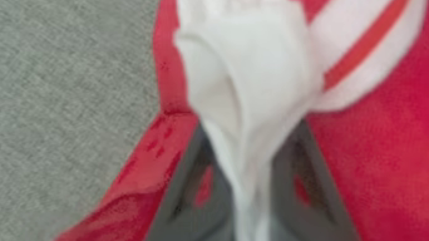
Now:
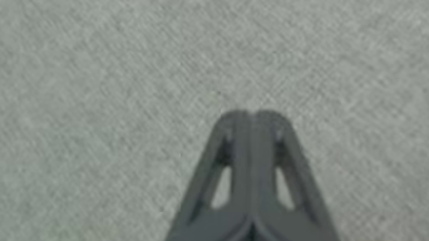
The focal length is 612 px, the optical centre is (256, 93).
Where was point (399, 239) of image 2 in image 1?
[84, 66]
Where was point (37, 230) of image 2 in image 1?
out of view
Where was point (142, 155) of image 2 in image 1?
out of view
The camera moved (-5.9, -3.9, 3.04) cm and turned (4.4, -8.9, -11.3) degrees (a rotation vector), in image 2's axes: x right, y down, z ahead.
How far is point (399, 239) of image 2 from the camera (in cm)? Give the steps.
In image 1: (84, 66)
Lens distortion: small
Without the rotation = (84, 66) rotated by (-4.4, 8.9, 11.3) degrees = (186, 90)
Parallax in x = 186 - 399 = -213 px
Pixels from centre = 186 - 256 = -70 px
Depth = (focal length · move right - pixels from centre · move ahead) / parallax = (612 · (-5.9) - (-70) · 3.04) / (-213) = (-3610.8 - (-212.8)) / (-213) = -3398 / (-213) = 16.0 cm
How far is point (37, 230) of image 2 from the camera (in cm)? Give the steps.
In image 1: out of view, so can't triangulate
Estimated depth ≈ 19.5 cm
